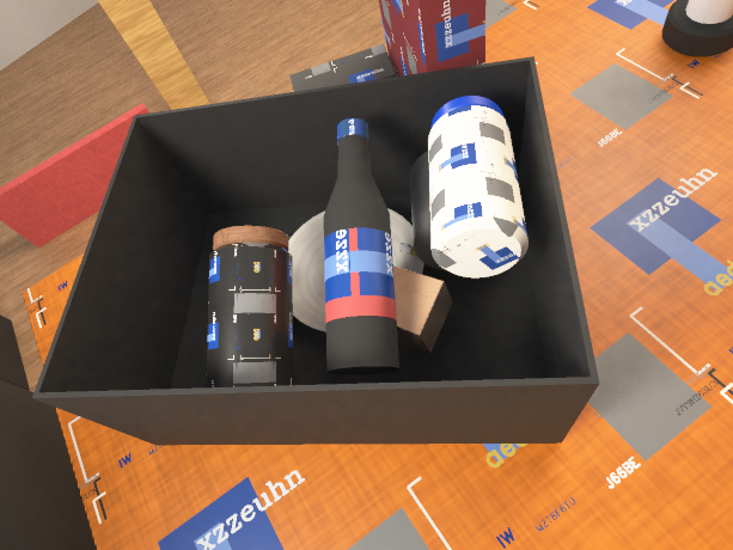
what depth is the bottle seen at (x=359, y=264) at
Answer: 412mm.
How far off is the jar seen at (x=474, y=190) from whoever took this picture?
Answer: 374mm.
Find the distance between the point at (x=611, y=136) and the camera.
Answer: 603mm.
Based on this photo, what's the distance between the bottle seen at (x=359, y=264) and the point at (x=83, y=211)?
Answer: 1897mm.
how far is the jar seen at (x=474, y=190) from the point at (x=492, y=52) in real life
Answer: 437mm.
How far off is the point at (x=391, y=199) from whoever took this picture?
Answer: 617mm.
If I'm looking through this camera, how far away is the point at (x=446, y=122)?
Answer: 432mm.
